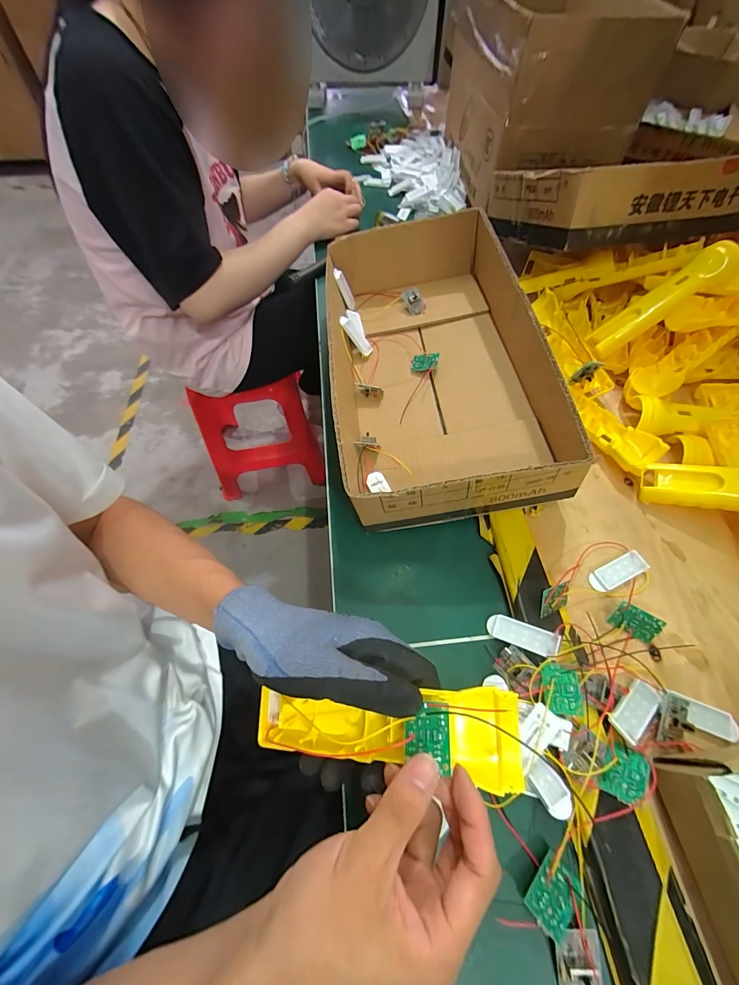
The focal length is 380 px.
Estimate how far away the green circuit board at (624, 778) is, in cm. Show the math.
Edge pixels: (639, 751), (620, 802)
Real size: about 3.8 cm
Apparent size = sqrt((639 - 620)^2 + (802 - 751)^2) = 54 px
Depth = focal length * real size / apparent size = 380 * 3.8 / 54 = 26.7 cm
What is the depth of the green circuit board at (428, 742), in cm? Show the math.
Edge pixels: (441, 704), (442, 775)
Real size: about 4.0 cm
Apparent size = sqrt((442 - 441)^2 + (775 - 704)^2) = 71 px
Depth = focal length * real size / apparent size = 380 * 4.0 / 71 = 21.4 cm
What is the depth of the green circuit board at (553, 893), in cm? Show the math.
Edge pixels: (569, 844), (555, 942)
Real size: about 6.3 cm
Apparent size = sqrt((569 - 555)^2 + (942 - 844)^2) = 99 px
Depth = focal length * real size / apparent size = 380 * 6.3 / 99 = 24.2 cm
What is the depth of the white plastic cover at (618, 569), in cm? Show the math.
Edge pixels: (591, 587), (643, 558)
Real size: about 5.5 cm
Apparent size = sqrt((643 - 591)^2 + (587 - 558)^2) = 60 px
Depth = focal length * real size / apparent size = 380 * 5.5 / 60 = 34.8 cm
